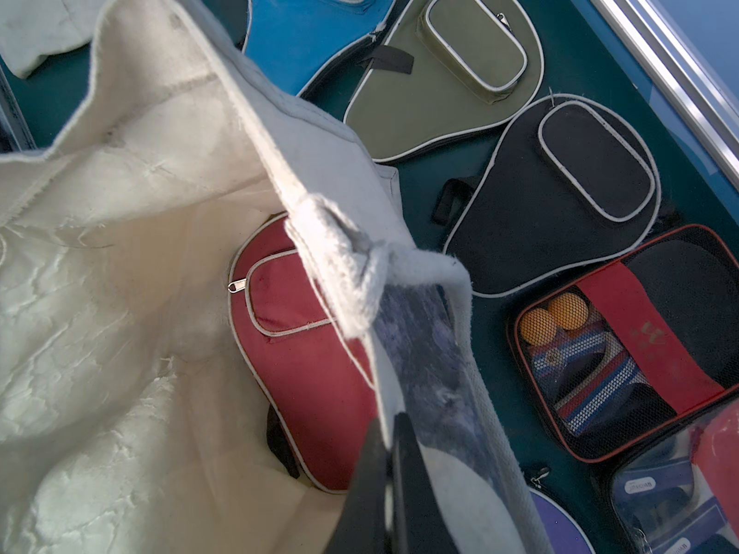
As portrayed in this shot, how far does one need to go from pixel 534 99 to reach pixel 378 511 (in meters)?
0.461

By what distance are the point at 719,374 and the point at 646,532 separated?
177mm

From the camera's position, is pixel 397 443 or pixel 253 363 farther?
pixel 253 363

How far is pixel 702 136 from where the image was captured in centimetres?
34.4

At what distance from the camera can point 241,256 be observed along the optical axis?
1.049 feet

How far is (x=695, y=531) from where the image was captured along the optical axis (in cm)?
32.2

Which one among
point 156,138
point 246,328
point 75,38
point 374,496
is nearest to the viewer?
point 374,496

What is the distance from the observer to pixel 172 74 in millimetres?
112

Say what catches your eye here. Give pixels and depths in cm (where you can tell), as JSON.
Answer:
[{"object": "mesh pack", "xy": [652, 345]}, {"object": "black case", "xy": [553, 201], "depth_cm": 35.2}]

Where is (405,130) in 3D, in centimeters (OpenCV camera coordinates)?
(4.5, -17.2, 38.2)

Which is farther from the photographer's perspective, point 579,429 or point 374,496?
point 579,429

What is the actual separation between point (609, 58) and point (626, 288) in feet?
0.952

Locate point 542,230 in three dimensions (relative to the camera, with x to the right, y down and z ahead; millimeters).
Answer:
(197, -50, 347)

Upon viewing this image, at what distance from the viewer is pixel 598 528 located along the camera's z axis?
34.5cm

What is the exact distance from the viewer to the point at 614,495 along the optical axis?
12.87 inches

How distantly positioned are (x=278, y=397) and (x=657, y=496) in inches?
15.97

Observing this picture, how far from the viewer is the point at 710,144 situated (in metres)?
0.340

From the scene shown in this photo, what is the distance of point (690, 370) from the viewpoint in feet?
1.091
